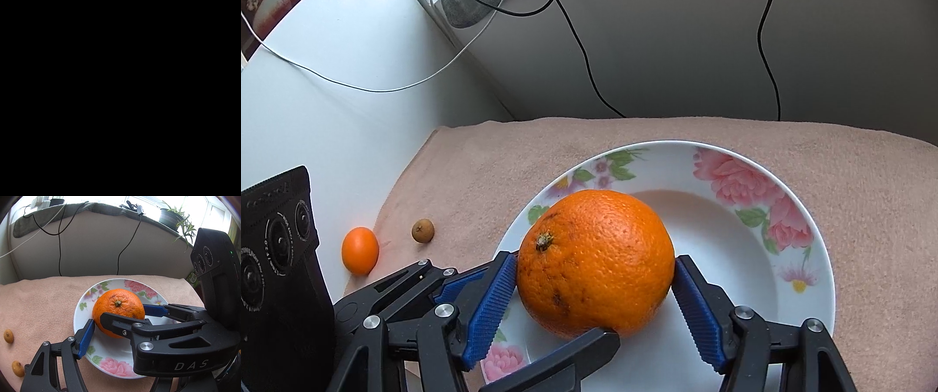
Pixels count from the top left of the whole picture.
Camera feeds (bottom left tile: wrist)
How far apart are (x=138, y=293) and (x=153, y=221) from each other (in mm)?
312

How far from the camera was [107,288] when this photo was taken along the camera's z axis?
172 mm

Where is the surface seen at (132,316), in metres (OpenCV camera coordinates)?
(0.016, 0.024, 0.103)

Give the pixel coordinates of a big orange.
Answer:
[119,312]

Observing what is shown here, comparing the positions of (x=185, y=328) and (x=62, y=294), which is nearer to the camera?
(x=185, y=328)

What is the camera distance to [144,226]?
10.67 inches

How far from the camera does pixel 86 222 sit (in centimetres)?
20.9

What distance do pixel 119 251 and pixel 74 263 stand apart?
0.178 metres

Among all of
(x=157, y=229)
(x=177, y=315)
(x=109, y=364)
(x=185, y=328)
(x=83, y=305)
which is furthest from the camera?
(x=157, y=229)

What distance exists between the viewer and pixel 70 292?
0.174 m

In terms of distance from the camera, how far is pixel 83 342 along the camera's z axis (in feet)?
0.244

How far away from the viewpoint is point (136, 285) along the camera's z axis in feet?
0.635

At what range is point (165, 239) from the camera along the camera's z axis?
332mm

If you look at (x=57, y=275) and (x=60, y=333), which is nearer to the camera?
(x=60, y=333)

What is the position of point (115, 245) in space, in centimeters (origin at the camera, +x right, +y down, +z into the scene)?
(-1.2, -18.7, 30.4)

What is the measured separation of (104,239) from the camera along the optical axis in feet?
0.905

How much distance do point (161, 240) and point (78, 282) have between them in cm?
38.9

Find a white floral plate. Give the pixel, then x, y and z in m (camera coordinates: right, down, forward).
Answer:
(119, 372), at (0.000, 0.090, 0.082)

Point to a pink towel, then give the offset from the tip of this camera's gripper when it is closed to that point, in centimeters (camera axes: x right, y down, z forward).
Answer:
[42,301], offset (-15.3, -2.4, 0.8)

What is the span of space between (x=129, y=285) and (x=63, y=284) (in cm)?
14.7
